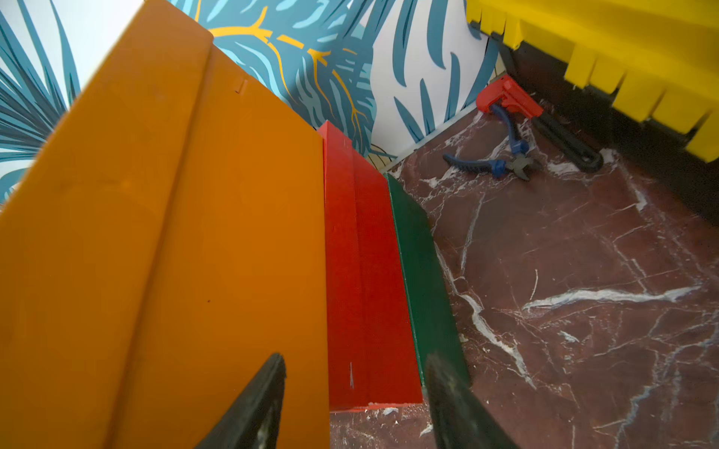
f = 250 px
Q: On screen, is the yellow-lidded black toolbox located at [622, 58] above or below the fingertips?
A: above
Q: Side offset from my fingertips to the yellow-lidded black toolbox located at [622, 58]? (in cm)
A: 18.8 centimeters to the right
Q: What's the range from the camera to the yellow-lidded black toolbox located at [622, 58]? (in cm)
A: 17.7 centimeters
